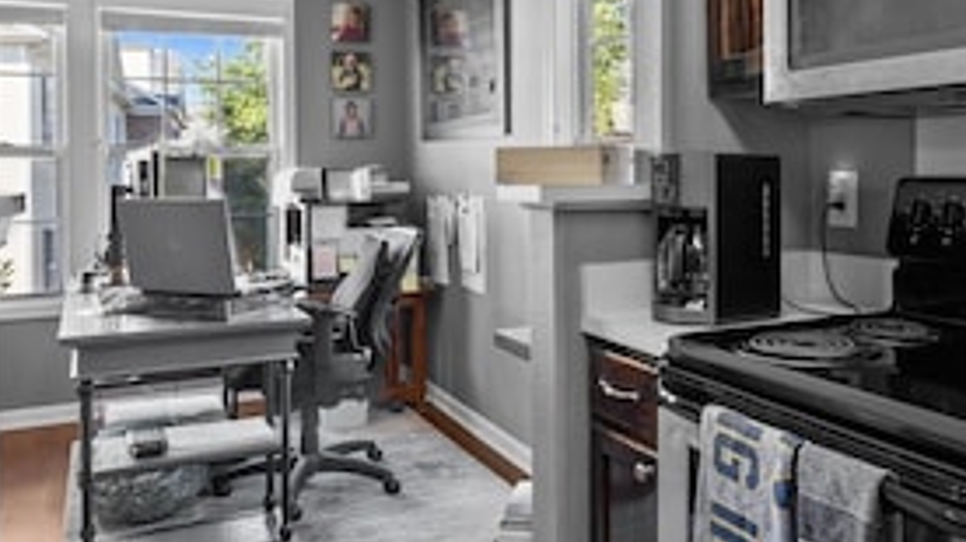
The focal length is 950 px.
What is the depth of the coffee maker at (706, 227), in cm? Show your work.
Endpoints: (715, 151), (715, 323)
Real size: about 37.0 cm
Size in the image = 323 - 151 = 172 px
Distance from the camera = focal length * real size / size in the image = 950 * 37.0 / 172 = 204.4 cm
